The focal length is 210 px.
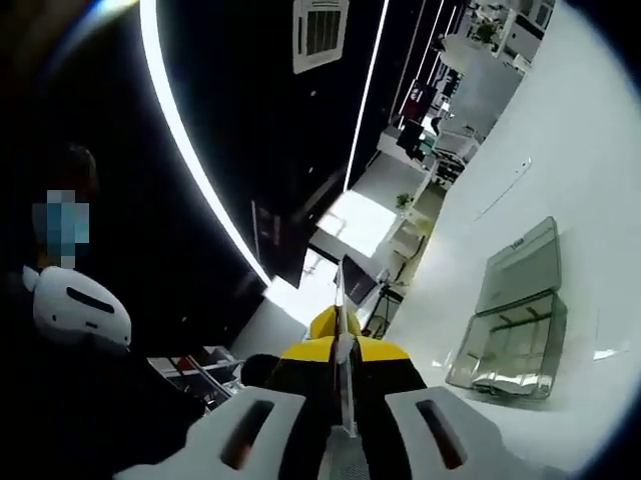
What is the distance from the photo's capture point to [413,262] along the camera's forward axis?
14.748 ft

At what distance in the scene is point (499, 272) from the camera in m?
0.29

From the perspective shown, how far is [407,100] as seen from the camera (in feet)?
7.85

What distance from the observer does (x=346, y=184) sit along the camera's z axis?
554.4 cm

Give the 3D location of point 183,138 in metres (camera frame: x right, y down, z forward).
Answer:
(-1.255, -0.867, 1.219)

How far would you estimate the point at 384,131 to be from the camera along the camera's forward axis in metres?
5.53

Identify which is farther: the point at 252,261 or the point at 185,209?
the point at 252,261

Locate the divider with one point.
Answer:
[342,330]

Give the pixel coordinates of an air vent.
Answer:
[321, 30]

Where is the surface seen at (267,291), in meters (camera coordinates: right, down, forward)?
(-1.631, 1.096, 4.680)

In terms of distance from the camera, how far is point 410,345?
544mm

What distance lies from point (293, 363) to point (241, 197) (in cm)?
311.8

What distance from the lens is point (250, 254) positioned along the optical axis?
10.268 ft

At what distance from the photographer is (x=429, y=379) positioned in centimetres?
33.8

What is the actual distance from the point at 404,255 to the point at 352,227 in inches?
59.61

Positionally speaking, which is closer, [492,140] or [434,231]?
[492,140]

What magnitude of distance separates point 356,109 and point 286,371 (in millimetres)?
4776

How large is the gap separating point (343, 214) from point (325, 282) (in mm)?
1876

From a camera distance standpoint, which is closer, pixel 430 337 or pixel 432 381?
pixel 432 381
